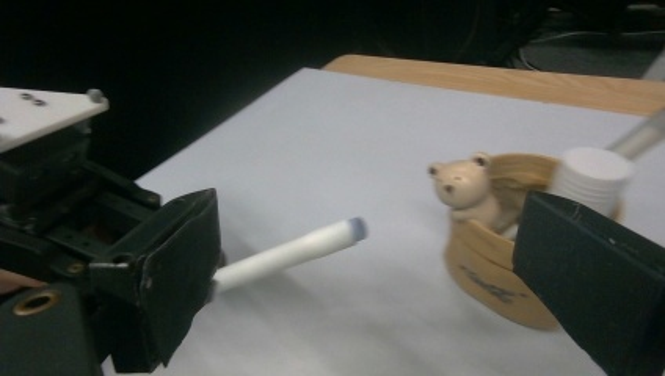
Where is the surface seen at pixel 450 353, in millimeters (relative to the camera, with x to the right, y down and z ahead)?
(72, 99, 203)

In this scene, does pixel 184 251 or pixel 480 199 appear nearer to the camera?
pixel 184 251

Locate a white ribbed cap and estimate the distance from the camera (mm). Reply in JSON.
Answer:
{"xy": [596, 176], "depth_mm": 139}

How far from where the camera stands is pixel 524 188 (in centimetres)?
20.8

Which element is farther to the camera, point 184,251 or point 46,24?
point 46,24

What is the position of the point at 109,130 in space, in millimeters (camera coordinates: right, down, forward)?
(-582, -152, 886)

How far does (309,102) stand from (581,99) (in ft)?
1.094

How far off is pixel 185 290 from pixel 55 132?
15.7 cm

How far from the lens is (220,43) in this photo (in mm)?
1044

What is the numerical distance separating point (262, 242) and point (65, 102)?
0.622 ft

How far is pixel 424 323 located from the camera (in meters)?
0.221

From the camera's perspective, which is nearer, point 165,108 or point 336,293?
point 336,293

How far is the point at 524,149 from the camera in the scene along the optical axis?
0.308m

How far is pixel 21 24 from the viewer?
0.731 meters

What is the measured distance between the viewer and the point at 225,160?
0.450 m

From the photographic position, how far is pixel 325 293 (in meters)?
0.259

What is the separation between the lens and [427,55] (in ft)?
5.005

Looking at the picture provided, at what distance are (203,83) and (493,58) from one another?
121.7 centimetres

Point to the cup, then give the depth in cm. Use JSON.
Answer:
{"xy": [488, 267], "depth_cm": 18.1}
